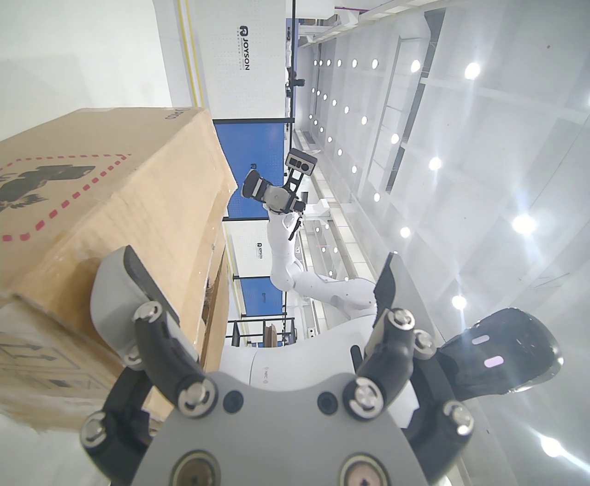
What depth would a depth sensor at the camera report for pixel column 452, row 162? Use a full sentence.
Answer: Seen from the camera, pixel column 452, row 162 lies at a depth of 4178mm.
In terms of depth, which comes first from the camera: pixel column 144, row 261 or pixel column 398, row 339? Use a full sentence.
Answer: Between pixel column 144, row 261 and pixel column 398, row 339, the one more in the foreground is pixel column 398, row 339.
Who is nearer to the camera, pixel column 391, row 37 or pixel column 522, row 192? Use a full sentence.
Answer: Looking at pixel column 391, row 37 and pixel column 522, row 192, the camera sits closer to pixel column 522, row 192.
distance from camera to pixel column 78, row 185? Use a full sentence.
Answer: Pixel column 78, row 185 has a depth from the camera of 111mm.
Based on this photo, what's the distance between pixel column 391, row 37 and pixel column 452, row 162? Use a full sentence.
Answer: As the crow flies, pixel column 391, row 37 to pixel column 452, row 162 is 3700mm.
